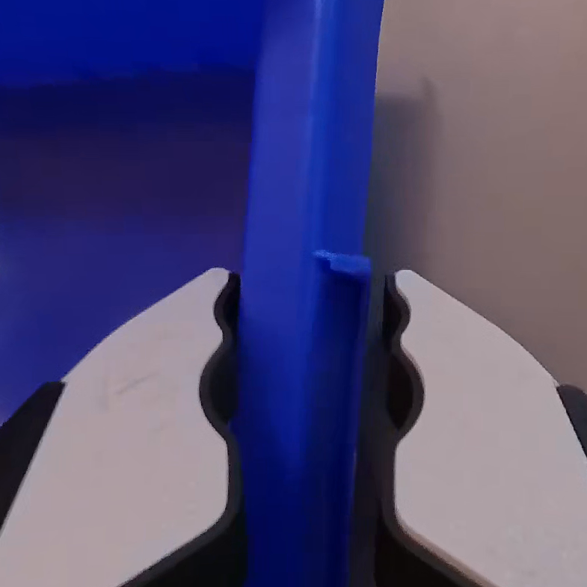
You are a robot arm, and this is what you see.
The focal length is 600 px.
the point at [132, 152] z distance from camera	18.6 cm
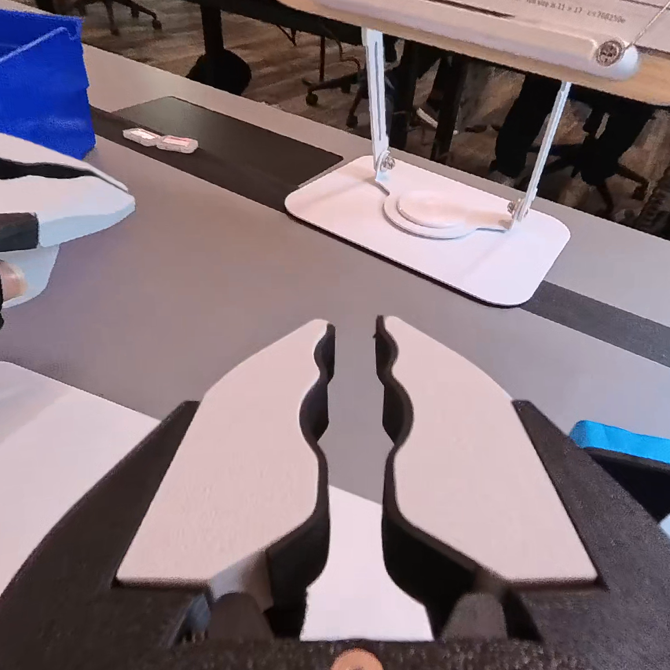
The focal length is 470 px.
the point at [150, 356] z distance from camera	27.7 cm
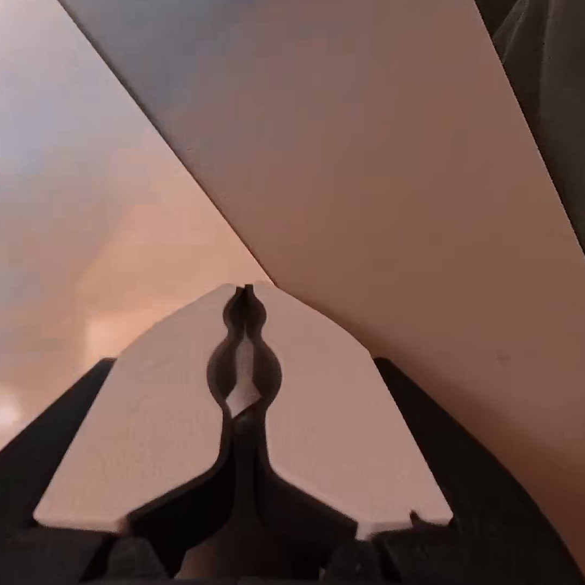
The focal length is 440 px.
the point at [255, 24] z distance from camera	18.2 cm
